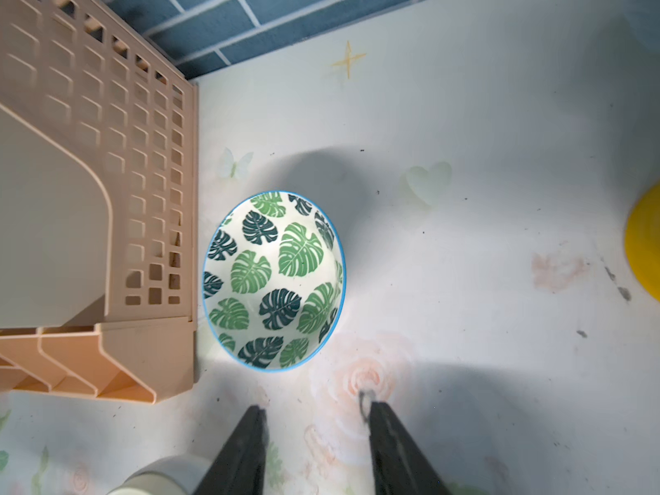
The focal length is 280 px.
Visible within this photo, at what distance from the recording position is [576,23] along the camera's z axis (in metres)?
0.220

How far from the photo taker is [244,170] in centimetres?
29.6

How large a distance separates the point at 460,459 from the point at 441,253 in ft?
0.447

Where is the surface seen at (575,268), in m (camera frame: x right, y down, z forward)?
(0.161, 0.013, 0.196)

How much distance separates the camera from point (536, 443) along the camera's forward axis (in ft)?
0.613

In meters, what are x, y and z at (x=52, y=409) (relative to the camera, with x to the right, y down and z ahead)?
(-0.382, 0.207, 0.347)

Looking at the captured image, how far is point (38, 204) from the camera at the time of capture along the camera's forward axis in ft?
0.651

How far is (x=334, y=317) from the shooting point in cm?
18.6

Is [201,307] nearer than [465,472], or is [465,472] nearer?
[465,472]

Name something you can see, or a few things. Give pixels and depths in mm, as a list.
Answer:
- counter (467, 257): 217 mm
- file rack (150, 171): 255 mm
- leaf bowl (274, 281): 257 mm

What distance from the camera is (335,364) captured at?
0.772 ft

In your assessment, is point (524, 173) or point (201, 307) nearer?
point (524, 173)

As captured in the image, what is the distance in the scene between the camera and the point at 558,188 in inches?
8.12

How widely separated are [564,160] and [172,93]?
361 mm

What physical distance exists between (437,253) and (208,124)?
11.19 inches

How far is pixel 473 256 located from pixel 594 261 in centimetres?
6.9

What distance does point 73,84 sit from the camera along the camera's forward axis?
0.199 metres

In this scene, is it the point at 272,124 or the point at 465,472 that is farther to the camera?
the point at 272,124
